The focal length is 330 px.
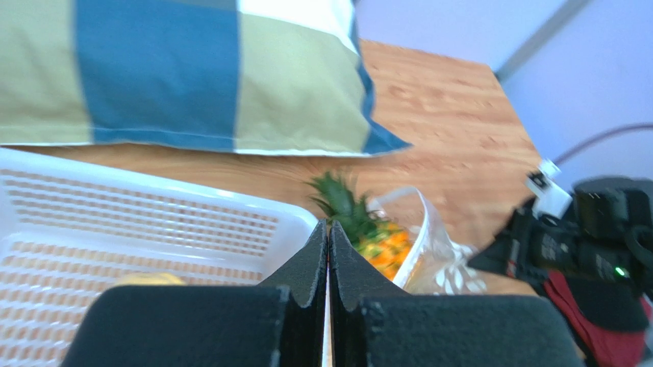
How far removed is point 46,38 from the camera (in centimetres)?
31.2

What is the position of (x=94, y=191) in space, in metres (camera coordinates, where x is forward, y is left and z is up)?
(0.265, 0.192, -0.004)

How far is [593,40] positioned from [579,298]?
1.895ft

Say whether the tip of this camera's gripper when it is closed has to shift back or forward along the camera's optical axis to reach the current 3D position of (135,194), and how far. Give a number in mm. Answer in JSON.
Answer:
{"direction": "forward", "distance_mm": 132}

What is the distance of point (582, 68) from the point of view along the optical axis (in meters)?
0.76

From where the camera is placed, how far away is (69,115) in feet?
1.18

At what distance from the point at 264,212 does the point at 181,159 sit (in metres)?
0.18

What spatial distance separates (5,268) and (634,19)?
109.4cm

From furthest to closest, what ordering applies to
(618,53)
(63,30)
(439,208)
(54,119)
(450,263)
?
(618,53) → (439,208) → (450,263) → (54,119) → (63,30)

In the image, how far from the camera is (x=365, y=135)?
19.69 inches

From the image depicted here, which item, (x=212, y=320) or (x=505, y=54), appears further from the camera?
(x=505, y=54)

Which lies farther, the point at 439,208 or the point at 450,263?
the point at 439,208

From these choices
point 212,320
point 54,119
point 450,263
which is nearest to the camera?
point 212,320

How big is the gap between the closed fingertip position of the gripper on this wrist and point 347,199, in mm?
303

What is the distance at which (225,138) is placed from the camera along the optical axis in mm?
432

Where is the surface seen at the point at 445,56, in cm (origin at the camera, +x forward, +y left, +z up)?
(84.5, -29.4, 33.3)

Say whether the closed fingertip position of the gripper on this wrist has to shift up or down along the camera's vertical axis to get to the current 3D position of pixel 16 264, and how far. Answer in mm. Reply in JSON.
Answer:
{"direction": "down", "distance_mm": 59}

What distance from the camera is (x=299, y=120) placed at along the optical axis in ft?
1.49

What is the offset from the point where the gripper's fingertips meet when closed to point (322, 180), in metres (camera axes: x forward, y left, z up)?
(0.325, 0.012, 0.027)

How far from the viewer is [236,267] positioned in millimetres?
403

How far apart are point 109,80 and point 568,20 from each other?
3.158 feet

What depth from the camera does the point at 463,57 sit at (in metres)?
0.88

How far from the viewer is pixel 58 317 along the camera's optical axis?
0.32 metres

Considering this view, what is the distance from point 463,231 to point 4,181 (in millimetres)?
583

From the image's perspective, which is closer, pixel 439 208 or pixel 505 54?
pixel 439 208

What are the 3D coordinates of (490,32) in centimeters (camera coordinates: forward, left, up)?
(82.1, -39.7, 38.6)

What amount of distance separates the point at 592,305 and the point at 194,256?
635mm
